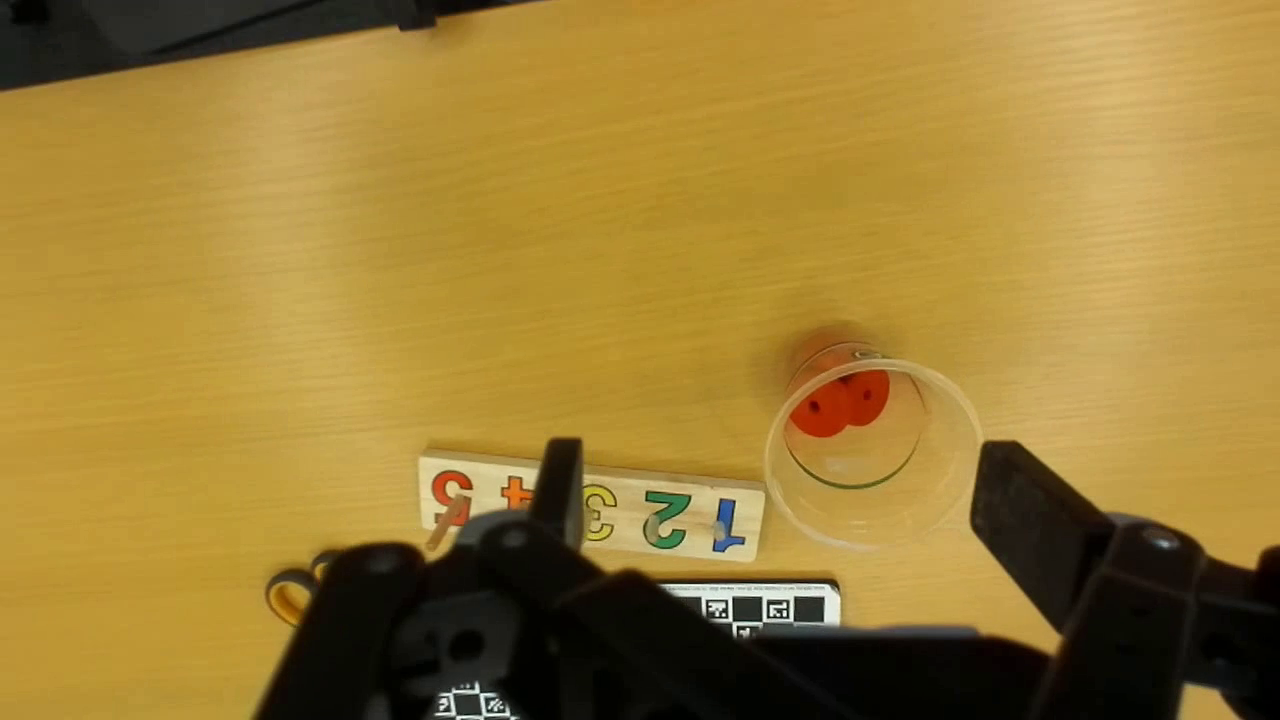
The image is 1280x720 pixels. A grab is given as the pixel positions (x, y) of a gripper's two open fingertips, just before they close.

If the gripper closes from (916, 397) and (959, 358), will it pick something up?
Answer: Yes

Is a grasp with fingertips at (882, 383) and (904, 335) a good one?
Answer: Yes

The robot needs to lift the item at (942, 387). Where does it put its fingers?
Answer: [[897, 383], [929, 344]]

